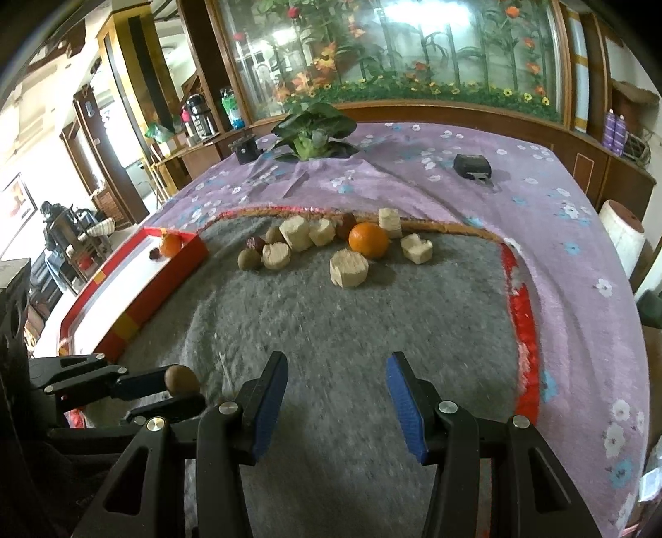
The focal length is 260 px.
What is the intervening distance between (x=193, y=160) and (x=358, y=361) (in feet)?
6.106

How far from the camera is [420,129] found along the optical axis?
47.5 cm

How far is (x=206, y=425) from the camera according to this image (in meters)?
0.065

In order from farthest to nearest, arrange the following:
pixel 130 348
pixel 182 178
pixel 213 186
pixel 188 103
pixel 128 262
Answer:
pixel 182 178, pixel 188 103, pixel 213 186, pixel 128 262, pixel 130 348

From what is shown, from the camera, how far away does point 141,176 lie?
297.8 cm

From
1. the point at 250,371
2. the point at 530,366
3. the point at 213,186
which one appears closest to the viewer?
the point at 530,366

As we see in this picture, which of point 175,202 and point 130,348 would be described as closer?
point 130,348

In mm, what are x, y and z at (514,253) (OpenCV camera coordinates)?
(160, -36, 183)

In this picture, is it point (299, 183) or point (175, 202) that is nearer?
point (299, 183)

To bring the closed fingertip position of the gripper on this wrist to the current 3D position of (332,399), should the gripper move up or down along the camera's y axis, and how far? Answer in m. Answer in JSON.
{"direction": "down", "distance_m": 0.028}

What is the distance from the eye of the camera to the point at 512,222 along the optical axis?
0.728 ft

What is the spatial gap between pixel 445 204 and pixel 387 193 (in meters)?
0.071

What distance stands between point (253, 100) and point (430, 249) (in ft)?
5.281

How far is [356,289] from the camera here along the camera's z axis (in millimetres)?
201

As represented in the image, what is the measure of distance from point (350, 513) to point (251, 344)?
13.7 centimetres

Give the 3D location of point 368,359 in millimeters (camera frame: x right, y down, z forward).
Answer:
(22, 42, 161)

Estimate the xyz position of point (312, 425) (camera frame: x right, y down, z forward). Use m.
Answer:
(-0.013, 0.078, 0.139)

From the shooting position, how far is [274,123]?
1204 mm

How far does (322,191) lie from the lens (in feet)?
1.063

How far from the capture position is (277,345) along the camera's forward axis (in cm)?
18.1

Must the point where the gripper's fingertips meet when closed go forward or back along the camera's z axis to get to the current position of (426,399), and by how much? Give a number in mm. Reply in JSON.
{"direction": "back", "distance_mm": 50}

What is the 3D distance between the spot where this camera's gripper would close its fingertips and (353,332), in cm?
5.1

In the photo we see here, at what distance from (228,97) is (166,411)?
5.523 feet

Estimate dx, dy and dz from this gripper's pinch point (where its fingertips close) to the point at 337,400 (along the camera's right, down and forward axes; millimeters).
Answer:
(1, 28, 17)

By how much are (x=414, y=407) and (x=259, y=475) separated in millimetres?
110

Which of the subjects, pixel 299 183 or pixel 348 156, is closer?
pixel 299 183

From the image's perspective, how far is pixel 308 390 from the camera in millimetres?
154
